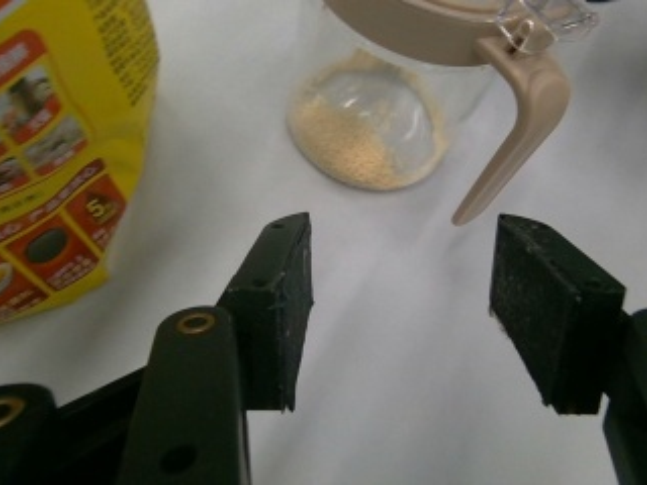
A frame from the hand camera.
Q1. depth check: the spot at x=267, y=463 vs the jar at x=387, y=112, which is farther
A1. The jar at x=387, y=112.

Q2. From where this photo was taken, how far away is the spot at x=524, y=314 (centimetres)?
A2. The camera is 8.6 centimetres from the spot at x=524, y=314.

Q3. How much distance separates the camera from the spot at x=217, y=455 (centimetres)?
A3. It's 4.8 centimetres away.

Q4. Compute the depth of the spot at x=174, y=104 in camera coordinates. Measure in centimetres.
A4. 20.1 centimetres from the camera.

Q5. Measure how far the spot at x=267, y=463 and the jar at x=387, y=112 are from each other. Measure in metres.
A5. 0.156 metres or so.

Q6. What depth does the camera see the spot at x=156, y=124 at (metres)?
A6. Depth: 0.196 metres.

